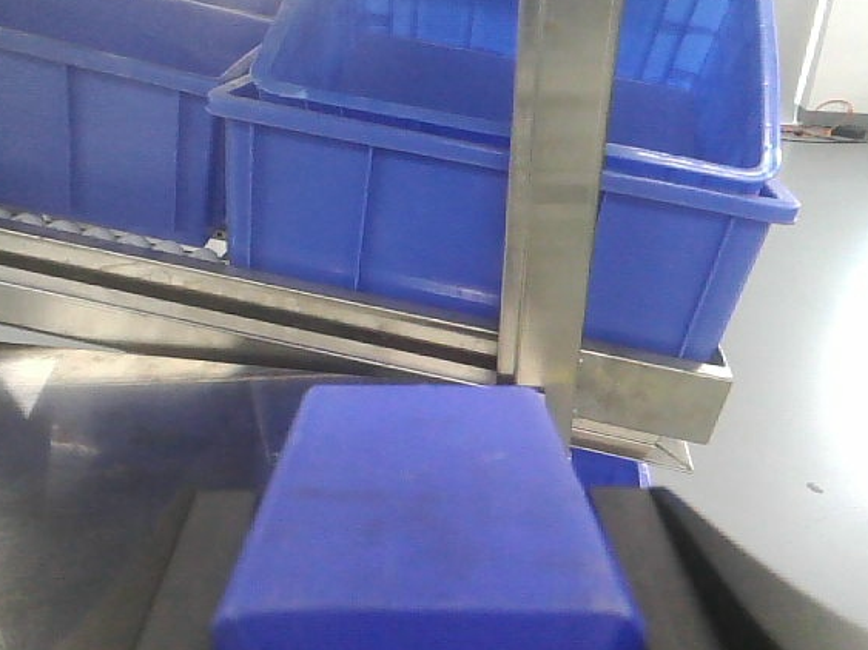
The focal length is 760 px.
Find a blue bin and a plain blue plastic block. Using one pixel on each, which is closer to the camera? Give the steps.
Blue bin: pixel (68, 97), depth ≈ 68.9 cm
Plain blue plastic block: pixel (427, 581), depth ≈ 7.7 cm
Depths: 7.7 < 68.9
Closer to the camera: plain blue plastic block
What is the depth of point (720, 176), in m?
0.584
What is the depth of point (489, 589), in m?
0.076
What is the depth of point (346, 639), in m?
0.073
